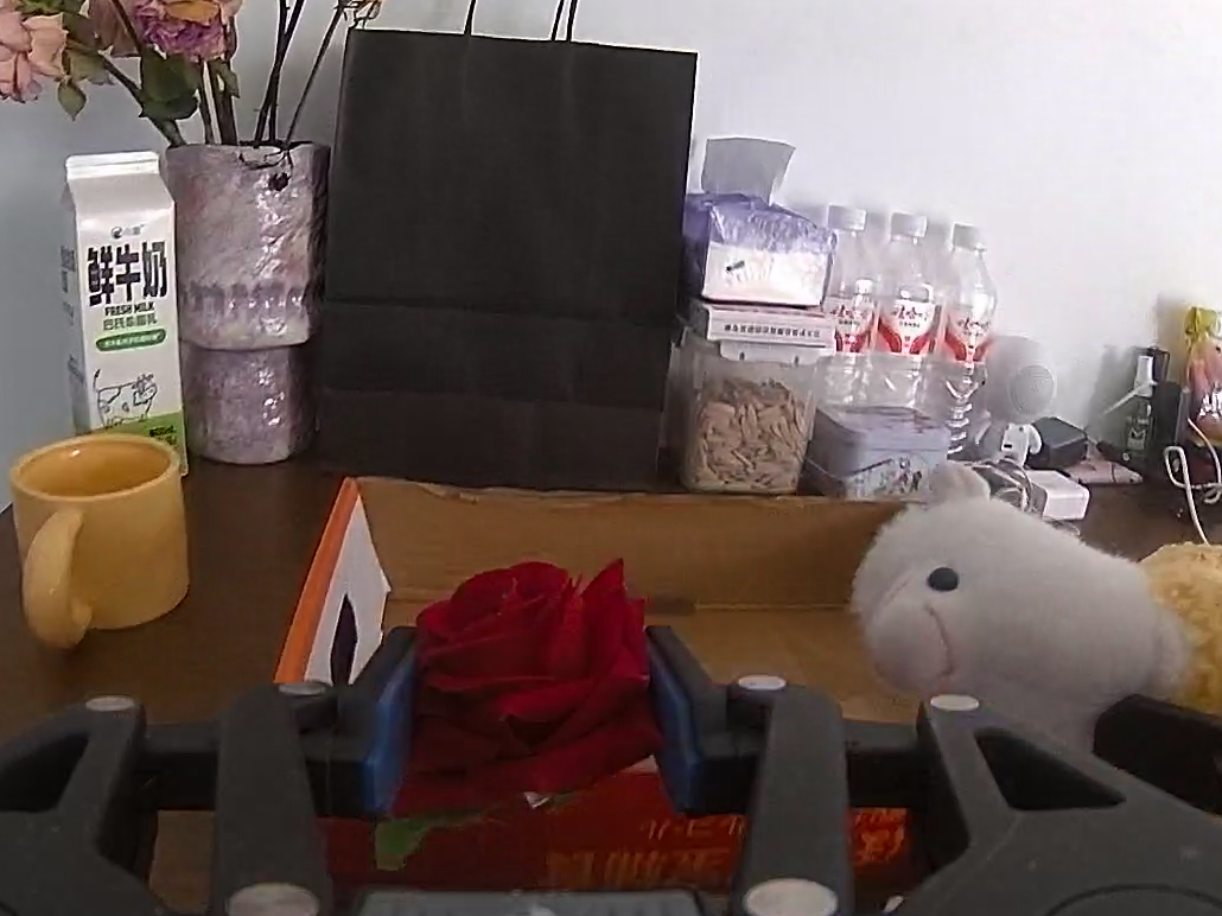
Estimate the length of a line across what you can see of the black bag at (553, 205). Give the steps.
True span: about 25.1 cm
Opposite edges: (329, 187), (680, 216)
Span in pixels = sqrt((680 - 329)^2 + (216 - 187)^2) = 352 px
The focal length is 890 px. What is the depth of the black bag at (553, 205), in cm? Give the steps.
Distance = focal length * true span / span in pixels = 890 * 25.1 / 352 = 63.5 cm
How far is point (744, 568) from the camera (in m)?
0.49
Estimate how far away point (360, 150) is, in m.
0.60
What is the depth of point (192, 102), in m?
0.57
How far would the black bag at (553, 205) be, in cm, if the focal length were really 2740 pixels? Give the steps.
Distance = focal length * true span / span in pixels = 2740 * 25.1 / 352 = 195.4 cm
